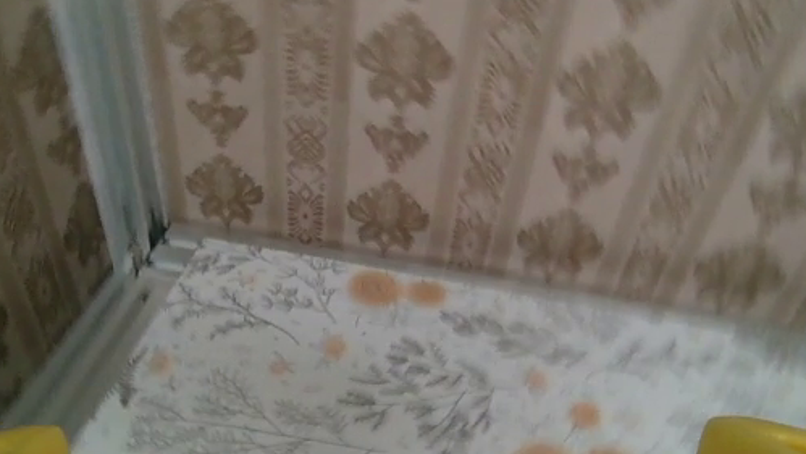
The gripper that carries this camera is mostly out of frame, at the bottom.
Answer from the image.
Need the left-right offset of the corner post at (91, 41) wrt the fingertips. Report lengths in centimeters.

left by 20.0

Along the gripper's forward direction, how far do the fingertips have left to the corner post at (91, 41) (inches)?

15.0

